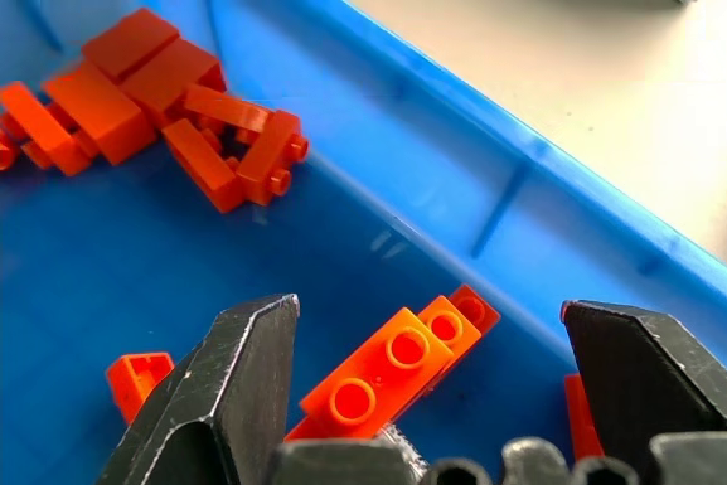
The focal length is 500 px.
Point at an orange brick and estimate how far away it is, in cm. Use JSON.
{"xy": [158, 85], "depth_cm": 17.1}
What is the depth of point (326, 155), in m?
0.183
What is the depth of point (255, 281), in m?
0.165
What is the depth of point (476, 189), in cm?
14.4
